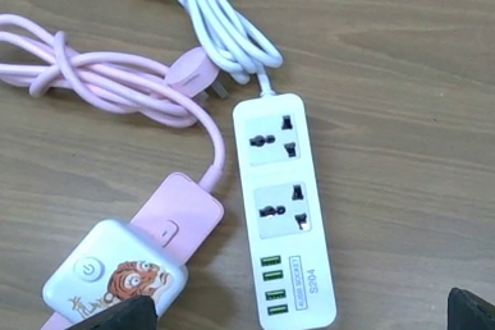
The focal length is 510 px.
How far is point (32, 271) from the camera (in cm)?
35.6
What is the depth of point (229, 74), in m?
0.38
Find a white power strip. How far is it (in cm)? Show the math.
Pixel: (282, 202)
Edges: (246, 219), (320, 208)
Span in pixels = sqrt((320 - 246)^2 + (219 - 208)^2) = 75 px
Actual span: about 4.8 cm
Distance = focal length * actual span / span in pixels = 510 * 4.8 / 75 = 32.6 cm
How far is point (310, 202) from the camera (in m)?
0.33
